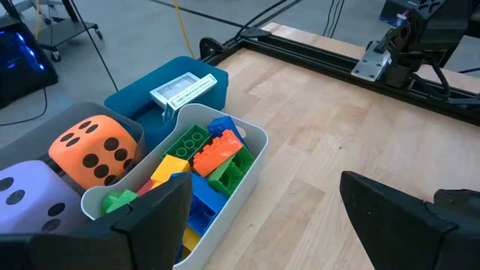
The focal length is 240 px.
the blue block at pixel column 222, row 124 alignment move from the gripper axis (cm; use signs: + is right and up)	-3.7, -3.9
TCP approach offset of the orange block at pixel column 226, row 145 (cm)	17.6
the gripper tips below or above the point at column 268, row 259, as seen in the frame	above
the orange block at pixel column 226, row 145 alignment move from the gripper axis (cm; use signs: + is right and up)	-3.0, -5.5
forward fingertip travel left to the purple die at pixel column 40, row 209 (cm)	10.9
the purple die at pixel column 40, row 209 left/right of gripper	left
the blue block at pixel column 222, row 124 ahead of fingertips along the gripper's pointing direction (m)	0.214
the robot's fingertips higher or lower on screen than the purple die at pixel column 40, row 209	higher
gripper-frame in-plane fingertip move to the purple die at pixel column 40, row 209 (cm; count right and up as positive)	-21.7, -9.8
